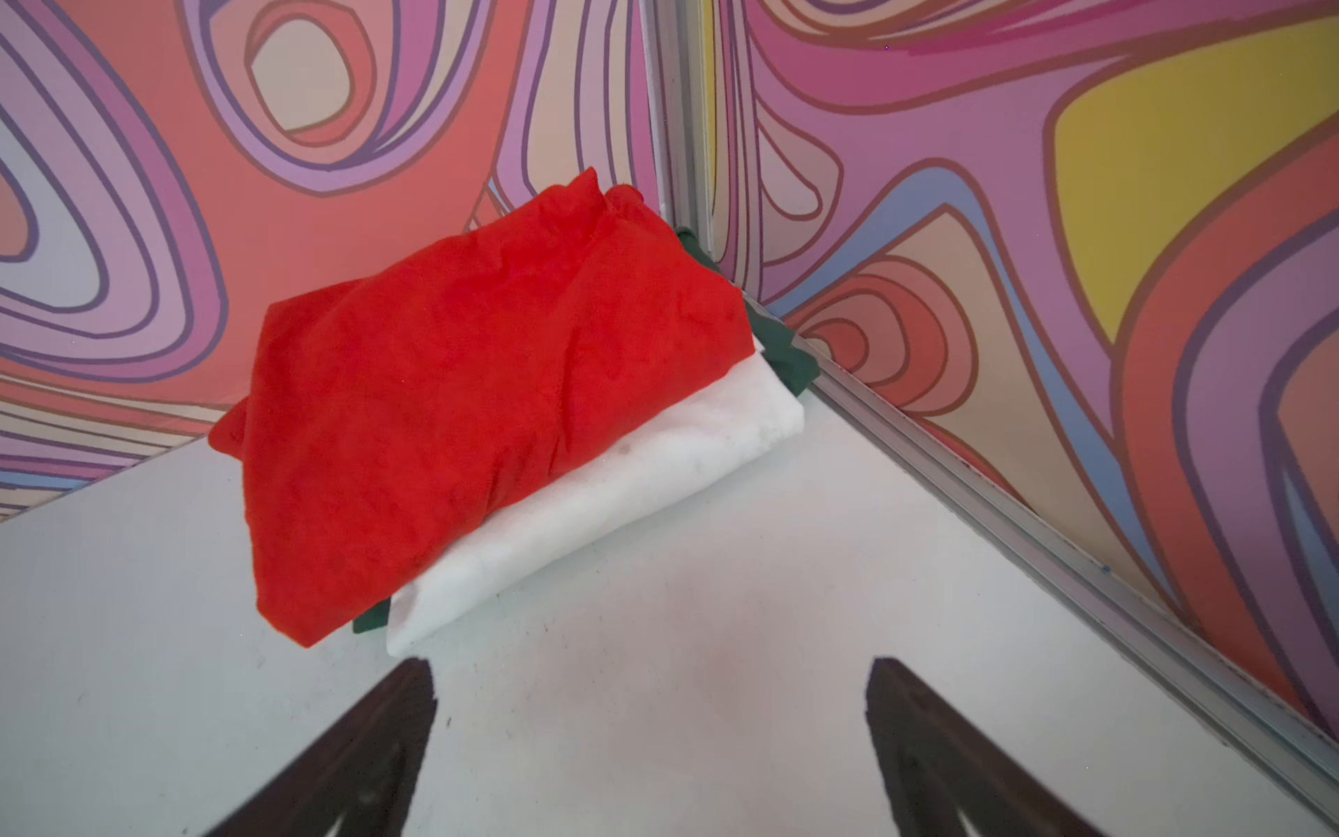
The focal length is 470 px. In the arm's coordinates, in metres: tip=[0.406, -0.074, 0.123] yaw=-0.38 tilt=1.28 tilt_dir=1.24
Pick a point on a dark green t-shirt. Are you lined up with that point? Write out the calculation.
Dark green t-shirt: pixel (787, 354)
Going straight down, the gripper lands at: (692, 797)
Offset right in the picture ~ 0.074 m
Offset up in the picture ~ 0.191 m
Picture right, in the arm's axes = (cos(yaw), sin(yaw)) = (cos(-0.38), sin(-0.38)) = (0.929, -0.371)
Picture up, in the arm's axes = (-sin(yaw), cos(yaw)) = (0.371, 0.929)
Move = offset right * picture right + offset up * picture up = 0.074 * (0.929, -0.371) + 0.191 * (0.371, 0.929) = (0.140, 0.150) m
New position = tip + move = (0.406, -0.074) + (0.140, 0.150) = (0.546, 0.076) m
Length of the move = sqrt(0.140**2 + 0.150**2) = 0.205 m
Lined up (within 0.02 m)? 0.205 >= 0.02, so no
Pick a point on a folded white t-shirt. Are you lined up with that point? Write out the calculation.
Folded white t-shirt: pixel (616, 492)
Going straight down, the gripper lands at: (692, 797)
Offset right in the picture ~ -0.025 m
Offset up in the picture ~ 0.106 m
Picture right, in the arm's axes = (cos(yaw), sin(yaw)) = (cos(-0.38), sin(-0.38)) = (0.929, -0.371)
Picture up, in the arm's axes = (-sin(yaw), cos(yaw)) = (0.371, 0.929)
Move = offset right * picture right + offset up * picture up = -0.025 * (0.929, -0.371) + 0.106 * (0.371, 0.929) = (0.016, 0.108) m
New position = tip + move = (0.406, -0.074) + (0.016, 0.108) = (0.422, 0.034) m
Length of the move = sqrt(0.016**2 + 0.108**2) = 0.109 m
Lined up (within 0.02 m)? 0.109 >= 0.02, so no
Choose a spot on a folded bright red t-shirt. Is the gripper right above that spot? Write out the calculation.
Folded bright red t-shirt: pixel (471, 405)
Going straight down, the gripper lands at: (692, 797)
Offset right in the picture ~ -0.084 m
Offset up in the picture ~ 0.126 m
Picture right, in the arm's axes = (cos(yaw), sin(yaw)) = (cos(-0.38), sin(-0.38)) = (0.929, -0.371)
Picture up, in the arm's axes = (-sin(yaw), cos(yaw)) = (0.371, 0.929)
Move = offset right * picture right + offset up * picture up = -0.084 * (0.929, -0.371) + 0.126 * (0.371, 0.929) = (-0.031, 0.148) m
New position = tip + move = (0.406, -0.074) + (-0.031, 0.148) = (0.375, 0.074) m
Length of the move = sqrt((-0.031)**2 + 0.148**2) = 0.151 m
Lined up (within 0.02 m)? 0.151 >= 0.02, so no
